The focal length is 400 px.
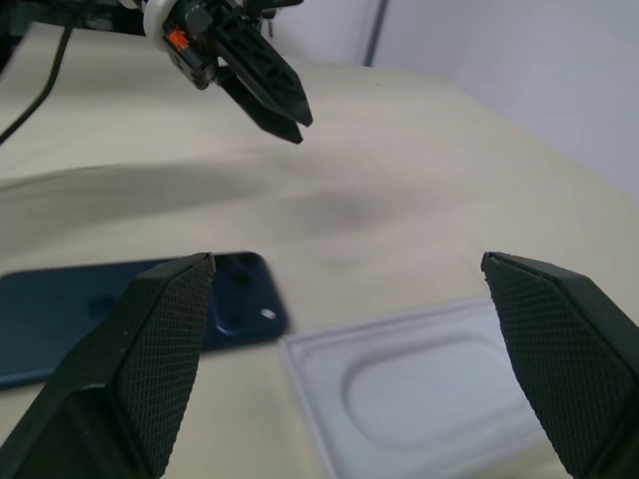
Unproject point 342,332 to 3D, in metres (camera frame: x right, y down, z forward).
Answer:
(0.017, 0.056, 0.235)

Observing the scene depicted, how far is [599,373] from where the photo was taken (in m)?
0.062

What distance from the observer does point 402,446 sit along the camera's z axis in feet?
0.604

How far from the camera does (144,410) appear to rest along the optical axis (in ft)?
0.207

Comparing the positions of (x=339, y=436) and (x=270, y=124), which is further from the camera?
(x=270, y=124)

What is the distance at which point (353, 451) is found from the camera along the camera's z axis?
17.9 centimetres

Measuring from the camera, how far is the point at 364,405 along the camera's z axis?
19.9 cm

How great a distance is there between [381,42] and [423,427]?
106.2 cm

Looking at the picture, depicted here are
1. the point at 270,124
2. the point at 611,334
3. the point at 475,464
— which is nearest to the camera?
the point at 611,334

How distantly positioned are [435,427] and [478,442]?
21 millimetres

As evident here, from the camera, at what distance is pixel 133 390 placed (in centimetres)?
6.0

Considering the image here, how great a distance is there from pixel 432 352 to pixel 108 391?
0.682 feet

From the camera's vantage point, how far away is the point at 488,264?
0.329 feet

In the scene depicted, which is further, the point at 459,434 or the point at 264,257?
the point at 264,257

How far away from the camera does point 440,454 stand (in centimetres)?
18.3

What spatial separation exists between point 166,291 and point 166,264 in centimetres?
1.6

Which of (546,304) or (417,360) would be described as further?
(417,360)

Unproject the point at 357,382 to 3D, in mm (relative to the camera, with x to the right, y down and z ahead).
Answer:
(24, 77, 210)

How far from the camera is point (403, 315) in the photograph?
0.829ft

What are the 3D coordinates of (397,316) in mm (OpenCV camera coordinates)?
(54, 50, 252)

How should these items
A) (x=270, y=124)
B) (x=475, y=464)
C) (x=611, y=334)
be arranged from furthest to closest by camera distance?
(x=270, y=124) > (x=475, y=464) > (x=611, y=334)

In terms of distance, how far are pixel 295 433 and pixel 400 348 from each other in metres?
0.081

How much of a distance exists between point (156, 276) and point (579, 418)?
81 millimetres
